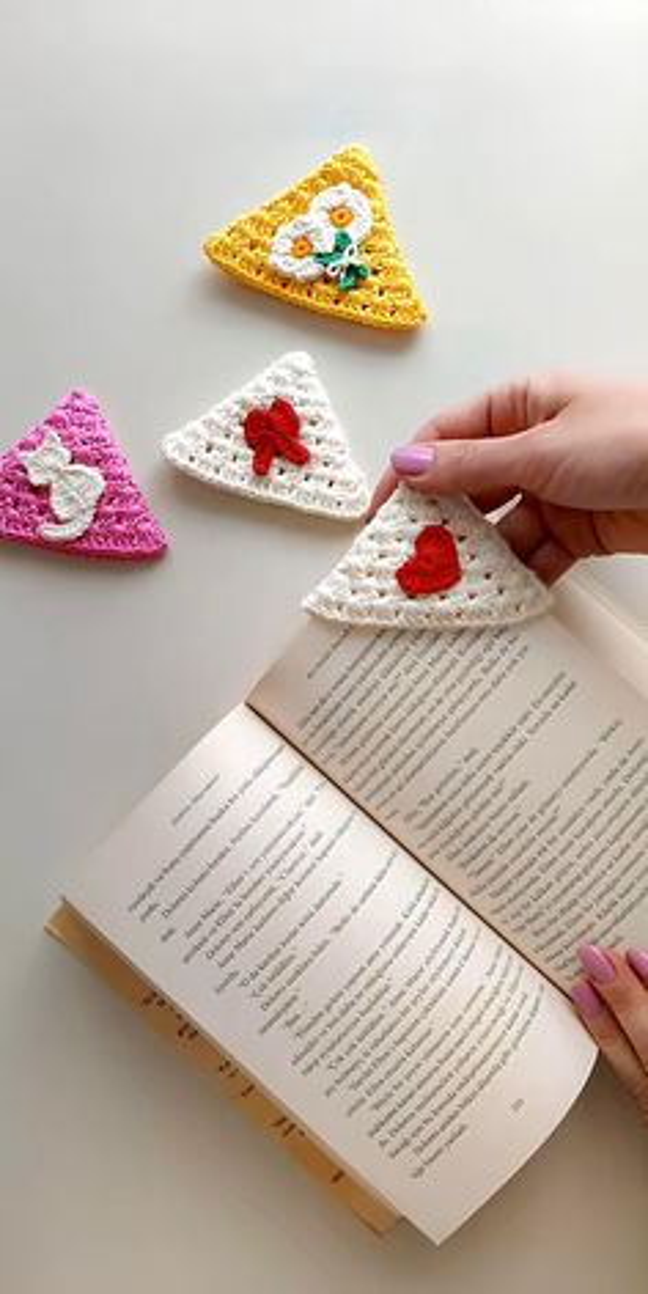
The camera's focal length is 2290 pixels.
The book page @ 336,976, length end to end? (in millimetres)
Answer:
About 190 mm.
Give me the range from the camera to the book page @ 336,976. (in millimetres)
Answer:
About 839 mm.
